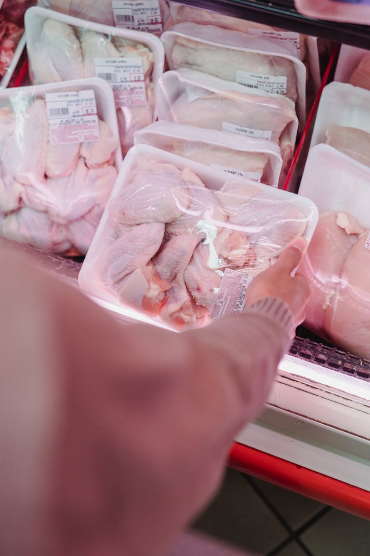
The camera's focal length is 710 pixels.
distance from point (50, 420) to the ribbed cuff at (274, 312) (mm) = 404
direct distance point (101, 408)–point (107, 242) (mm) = 657
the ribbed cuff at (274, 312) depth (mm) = 1063
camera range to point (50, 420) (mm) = 797
